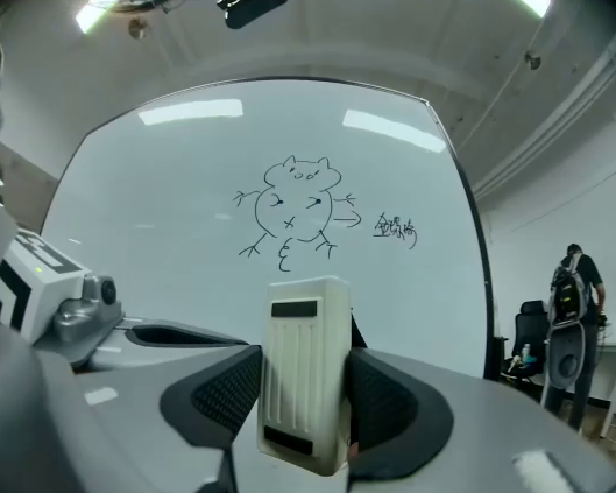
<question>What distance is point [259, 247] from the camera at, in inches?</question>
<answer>Around 8.4 inches.</answer>
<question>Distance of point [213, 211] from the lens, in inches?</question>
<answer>Roughly 9.0 inches from the viewpoint.</answer>
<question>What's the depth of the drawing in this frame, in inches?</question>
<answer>9.1 inches or so.</answer>
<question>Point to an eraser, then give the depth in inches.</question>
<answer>[305, 368], 3.0 inches</answer>
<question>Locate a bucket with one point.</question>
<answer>I'd need a view that shows the bucket, and this one doesn't.</answer>
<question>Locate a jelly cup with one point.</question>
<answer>This photo doesn't show any jelly cup.</answer>
